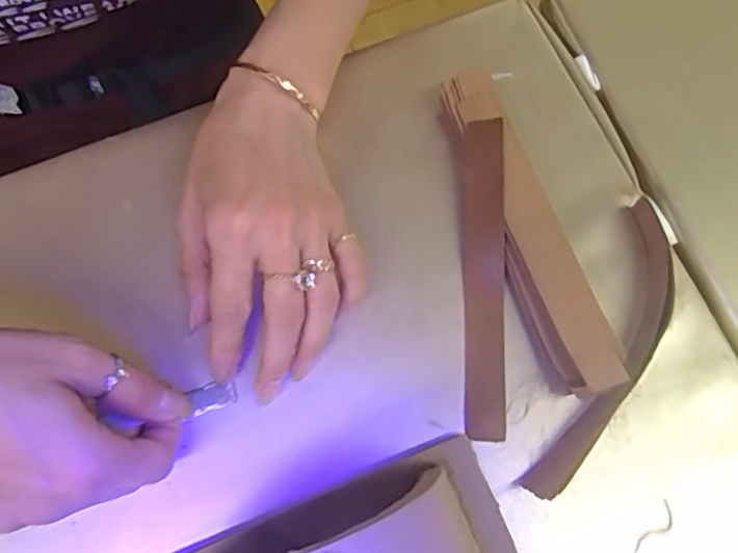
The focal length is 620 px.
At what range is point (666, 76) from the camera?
1.178 ft

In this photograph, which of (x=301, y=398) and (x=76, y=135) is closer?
(x=301, y=398)

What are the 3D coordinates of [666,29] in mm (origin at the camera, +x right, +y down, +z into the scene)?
(175, -145, 366)

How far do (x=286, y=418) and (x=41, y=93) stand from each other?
0.23 metres

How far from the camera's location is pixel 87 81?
366 millimetres

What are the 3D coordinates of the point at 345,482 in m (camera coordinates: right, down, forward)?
(-0.011, 0.097, 0.292)

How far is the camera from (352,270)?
0.29 meters

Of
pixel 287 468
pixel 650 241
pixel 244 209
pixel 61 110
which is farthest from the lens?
pixel 61 110

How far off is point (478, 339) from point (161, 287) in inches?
6.46

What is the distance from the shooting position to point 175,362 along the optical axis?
12.22 inches

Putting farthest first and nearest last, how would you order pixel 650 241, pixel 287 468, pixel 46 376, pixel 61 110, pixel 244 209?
pixel 61 110
pixel 650 241
pixel 287 468
pixel 244 209
pixel 46 376

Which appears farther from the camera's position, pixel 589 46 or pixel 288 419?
pixel 589 46

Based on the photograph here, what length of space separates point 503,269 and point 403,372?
0.241 feet

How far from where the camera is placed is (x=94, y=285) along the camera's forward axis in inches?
12.48

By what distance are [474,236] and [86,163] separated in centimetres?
21.3

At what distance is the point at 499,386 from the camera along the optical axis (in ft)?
1.00

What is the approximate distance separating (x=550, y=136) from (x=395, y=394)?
0.17 meters

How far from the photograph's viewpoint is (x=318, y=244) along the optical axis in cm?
28.7

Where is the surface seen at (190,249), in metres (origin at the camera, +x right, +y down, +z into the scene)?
(-0.087, -0.013, 0.305)

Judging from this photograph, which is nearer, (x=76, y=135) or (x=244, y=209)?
(x=244, y=209)

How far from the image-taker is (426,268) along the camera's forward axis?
323mm

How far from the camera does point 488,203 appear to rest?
0.32 metres

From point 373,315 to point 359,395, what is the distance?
1.60 inches
